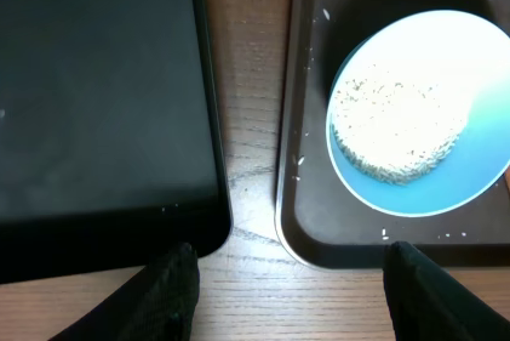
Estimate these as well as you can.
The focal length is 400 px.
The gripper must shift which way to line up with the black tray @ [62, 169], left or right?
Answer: left
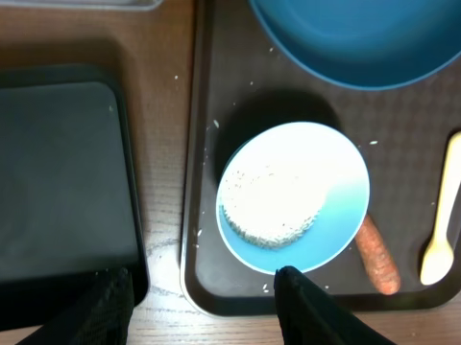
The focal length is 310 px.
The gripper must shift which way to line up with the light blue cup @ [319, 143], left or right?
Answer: right
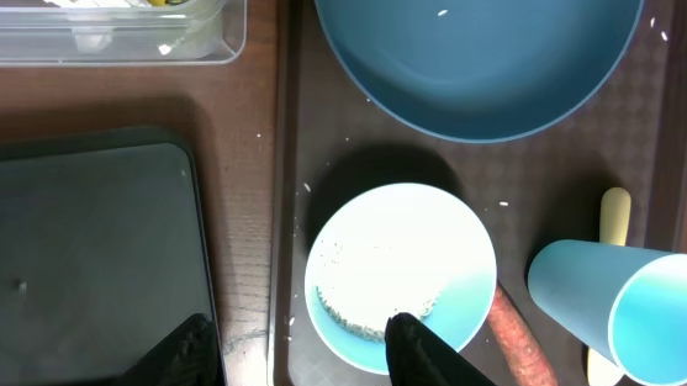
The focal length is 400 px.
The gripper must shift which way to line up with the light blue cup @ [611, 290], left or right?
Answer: right
